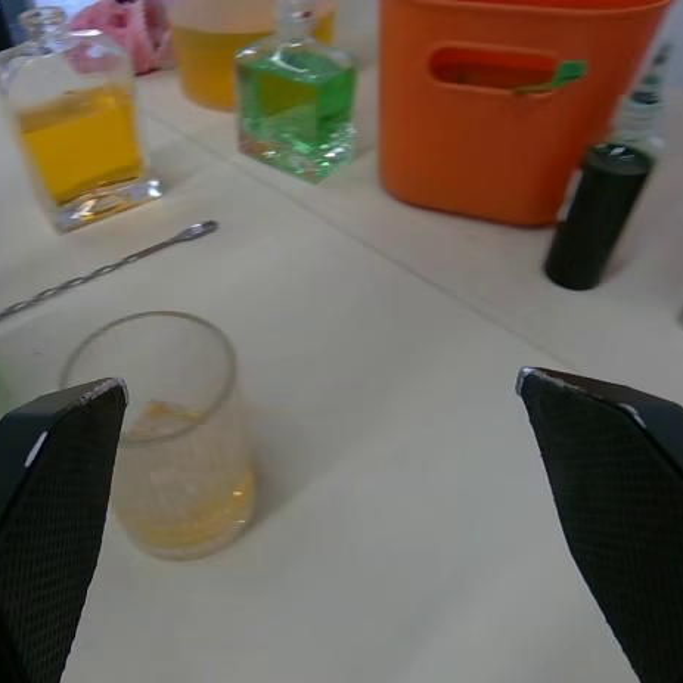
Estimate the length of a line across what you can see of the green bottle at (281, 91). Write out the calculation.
Real size ≈ 9.7 cm
Opposite edges: (236, 91), (353, 91)
Apparent size = 353 - 236 = 117 px
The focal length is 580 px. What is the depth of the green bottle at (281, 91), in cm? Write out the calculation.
Distance from the camera = focal length × real size / apparent size = 580 × 9.7 / 117 = 48.1 cm
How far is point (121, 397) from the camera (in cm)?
10.4
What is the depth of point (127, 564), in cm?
26.3
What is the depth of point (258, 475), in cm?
29.2
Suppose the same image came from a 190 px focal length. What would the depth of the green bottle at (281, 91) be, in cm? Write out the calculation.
Distance from the camera = focal length × real size / apparent size = 190 × 9.7 / 117 = 15.8 cm
